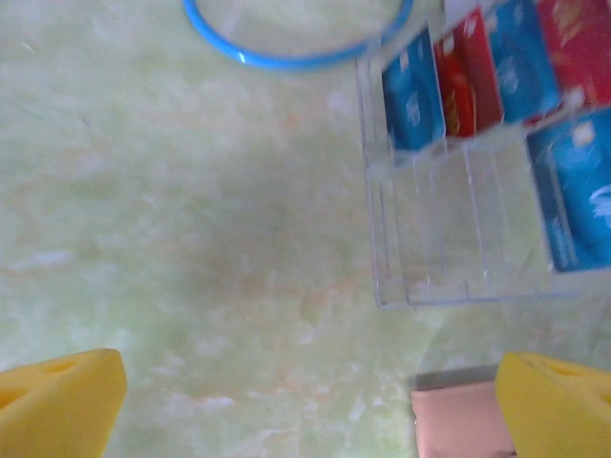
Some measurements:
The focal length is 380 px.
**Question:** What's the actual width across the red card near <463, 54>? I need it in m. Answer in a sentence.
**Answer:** The red card near <463, 54> measures 0.036 m across.

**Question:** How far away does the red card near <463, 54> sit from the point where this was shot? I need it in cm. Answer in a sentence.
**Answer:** The red card near <463, 54> appears at a camera distance of 24.6 cm.

